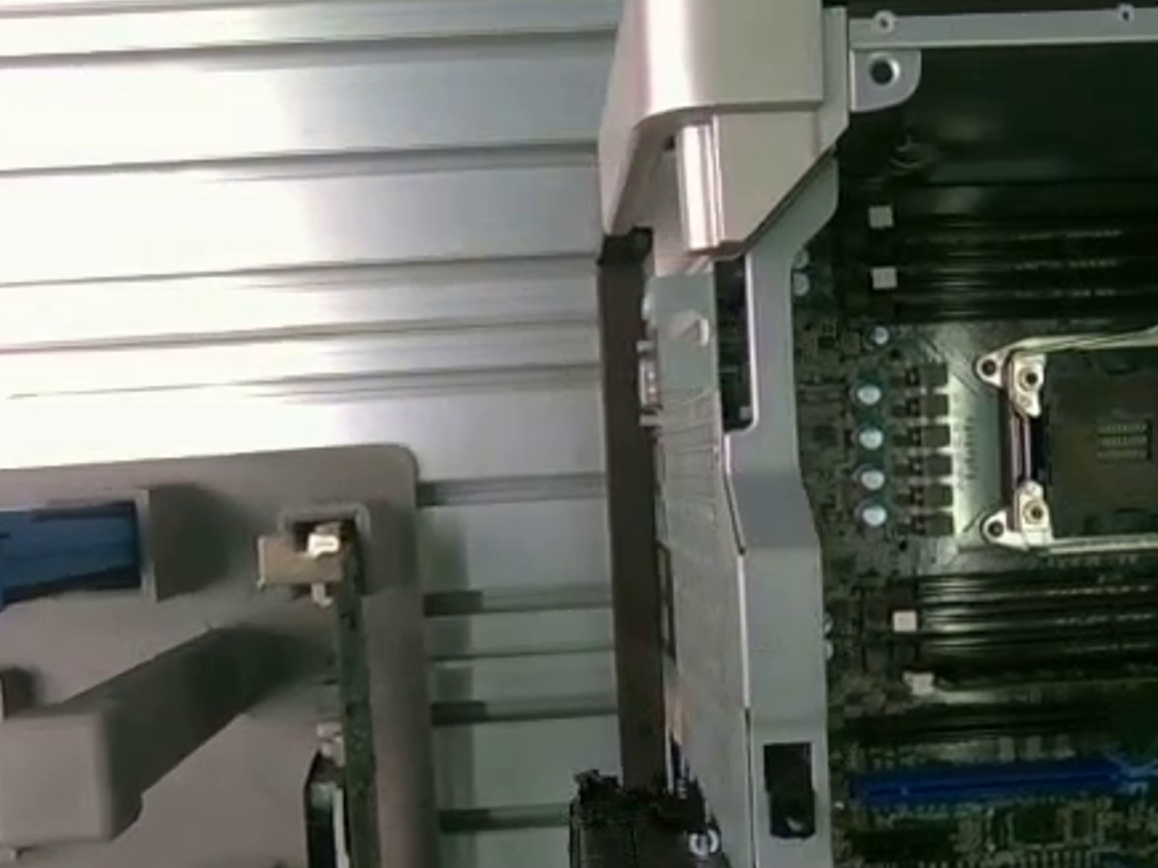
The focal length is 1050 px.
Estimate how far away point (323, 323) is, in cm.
37.5
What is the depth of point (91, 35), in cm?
37.0
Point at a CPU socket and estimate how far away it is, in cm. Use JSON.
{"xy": [1122, 448], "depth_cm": 36.3}
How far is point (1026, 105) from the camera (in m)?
0.272
